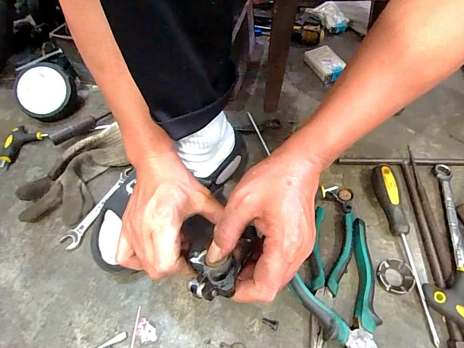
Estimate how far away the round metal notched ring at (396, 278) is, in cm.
36.9
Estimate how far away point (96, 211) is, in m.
0.465
